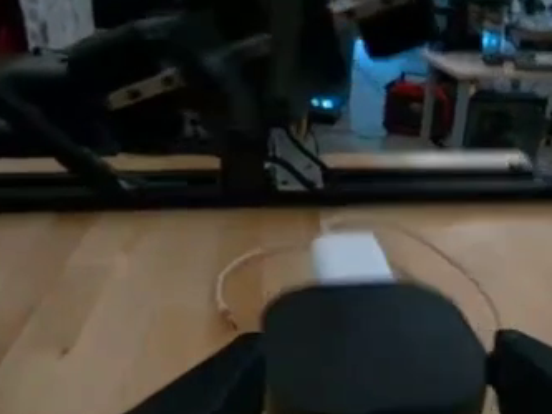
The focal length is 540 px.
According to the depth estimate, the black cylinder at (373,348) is 0.133m from the camera.
